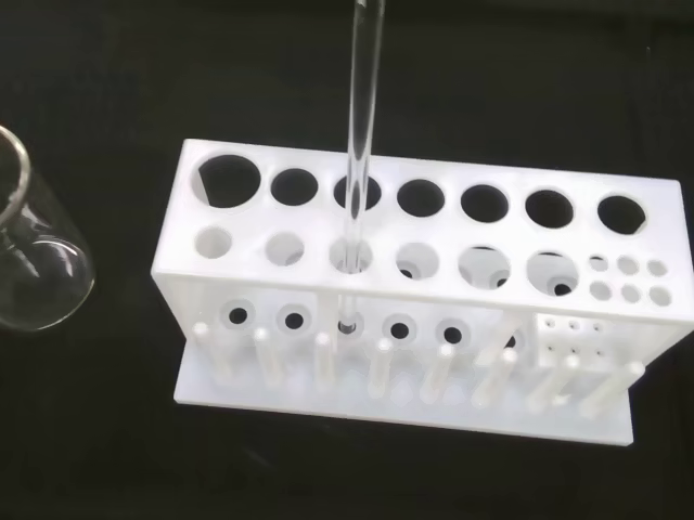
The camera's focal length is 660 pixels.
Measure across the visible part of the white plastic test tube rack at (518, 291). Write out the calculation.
Physical span ≈ 13.1 cm
Opposite edges: (412, 423), (434, 162)
Span in the image = √((434 − 412)² + (423 − 162)²) = 262 px
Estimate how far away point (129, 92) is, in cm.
42.8
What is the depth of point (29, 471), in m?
0.320
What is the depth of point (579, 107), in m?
0.433
